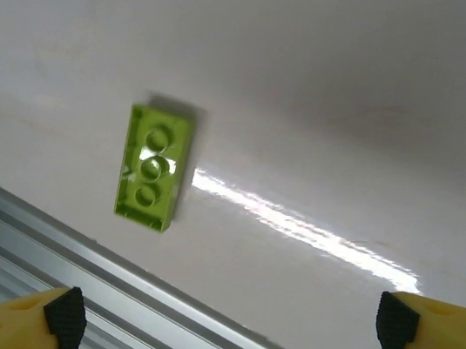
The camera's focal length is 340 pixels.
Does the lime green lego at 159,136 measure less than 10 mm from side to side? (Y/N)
N
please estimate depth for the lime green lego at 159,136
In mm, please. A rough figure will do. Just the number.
174
